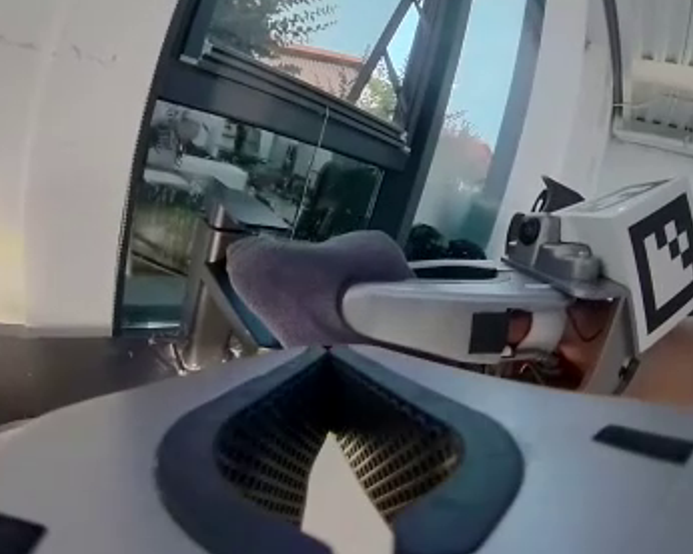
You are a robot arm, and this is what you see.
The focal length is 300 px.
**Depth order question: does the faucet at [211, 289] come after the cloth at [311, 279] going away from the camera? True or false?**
True

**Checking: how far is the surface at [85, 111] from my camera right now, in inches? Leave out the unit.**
7.4

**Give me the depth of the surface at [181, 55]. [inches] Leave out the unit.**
15.6

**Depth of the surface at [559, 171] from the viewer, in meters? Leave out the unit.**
1.391

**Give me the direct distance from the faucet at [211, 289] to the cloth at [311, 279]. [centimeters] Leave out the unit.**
12.3

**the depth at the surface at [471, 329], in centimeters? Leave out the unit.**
13.4

